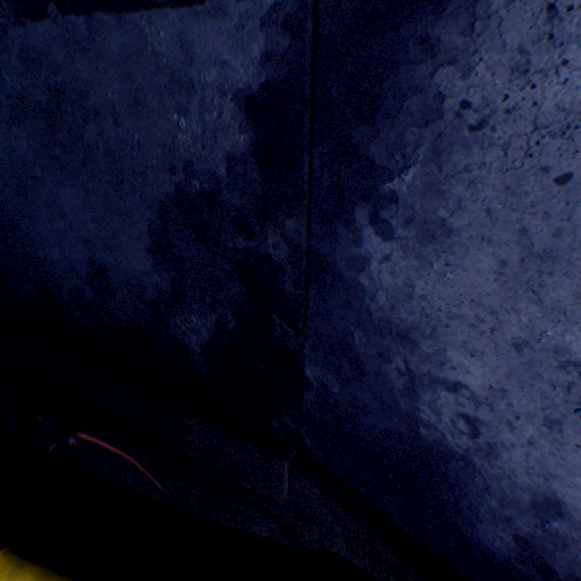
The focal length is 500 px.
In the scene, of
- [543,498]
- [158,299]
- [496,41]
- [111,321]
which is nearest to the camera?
[496,41]

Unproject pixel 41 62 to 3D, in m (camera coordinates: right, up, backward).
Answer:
(-1.00, 0.91, -1.92)

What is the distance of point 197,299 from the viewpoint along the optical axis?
2.00 m

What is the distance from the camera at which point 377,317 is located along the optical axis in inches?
59.6

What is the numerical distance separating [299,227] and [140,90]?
0.75 m

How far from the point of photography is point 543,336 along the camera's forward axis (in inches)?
46.6

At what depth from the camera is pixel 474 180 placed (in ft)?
3.88

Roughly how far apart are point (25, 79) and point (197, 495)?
1.92 m

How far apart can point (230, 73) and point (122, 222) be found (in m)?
0.84

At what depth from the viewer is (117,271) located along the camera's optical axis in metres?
2.21

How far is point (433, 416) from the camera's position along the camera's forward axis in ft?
4.84

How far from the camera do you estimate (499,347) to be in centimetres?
127

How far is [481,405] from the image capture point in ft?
4.44

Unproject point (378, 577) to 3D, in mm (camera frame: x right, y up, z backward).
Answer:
(288, -969, -1723)

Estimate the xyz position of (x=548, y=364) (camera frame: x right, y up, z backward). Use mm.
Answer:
(550, -166, -1196)

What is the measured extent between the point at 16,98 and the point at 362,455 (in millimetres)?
2055

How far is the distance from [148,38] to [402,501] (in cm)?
171

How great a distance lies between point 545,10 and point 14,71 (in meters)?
1.97

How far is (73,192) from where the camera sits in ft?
7.08

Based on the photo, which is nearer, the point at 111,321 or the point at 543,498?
the point at 543,498

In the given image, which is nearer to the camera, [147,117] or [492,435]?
[492,435]

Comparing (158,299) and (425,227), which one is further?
(158,299)

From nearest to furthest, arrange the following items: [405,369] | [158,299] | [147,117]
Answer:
[405,369], [147,117], [158,299]
